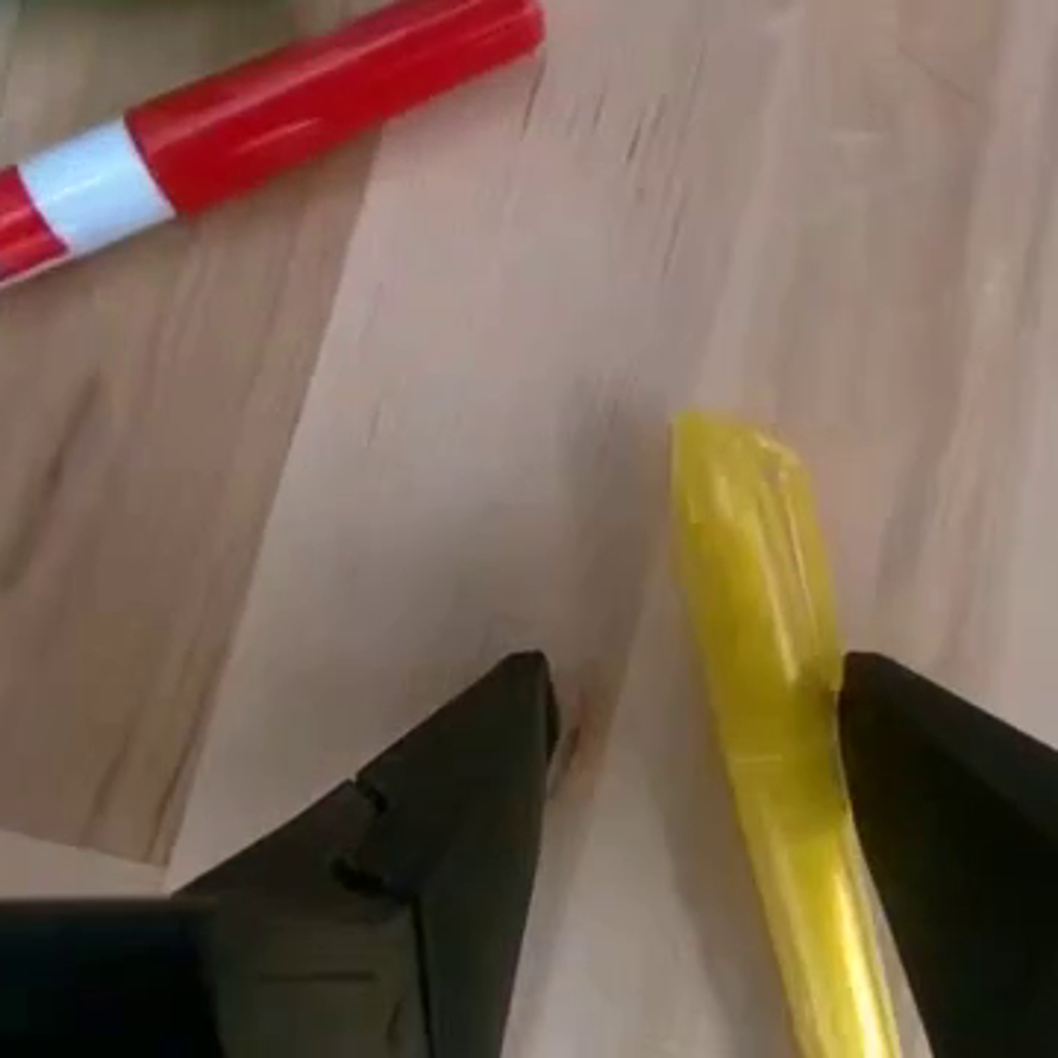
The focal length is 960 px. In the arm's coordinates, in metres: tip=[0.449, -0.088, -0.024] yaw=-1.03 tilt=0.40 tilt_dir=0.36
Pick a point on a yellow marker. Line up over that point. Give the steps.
Yellow marker: pixel (765, 683)
Going straight down, the gripper lands at: (704, 693)
Error right in the image ≈ 0.003 m
Error up in the image ≈ 0.004 m
Image right, in the arm's axes = (cos(yaw), sin(yaw)) = (cos(-1.03), sin(-1.03)) = (0.515, -0.857)
Image up, in the arm's axes = (-sin(yaw), cos(yaw)) = (0.857, 0.515)
Move = error right * image right + error up * image up = 0.003 * (0.515, -0.857) + 0.004 * (0.857, 0.515) = (0.005, -0.001) m
Goal = tip + move = (0.449, -0.088) + (0.005, -0.001) = (0.454, -0.089) m
Distance to move = sqrt(0.005^2 + (-0.001)^2) = 0.005 m
Lined up already (within 0.02 m)? 0.005 < 0.02, so yes
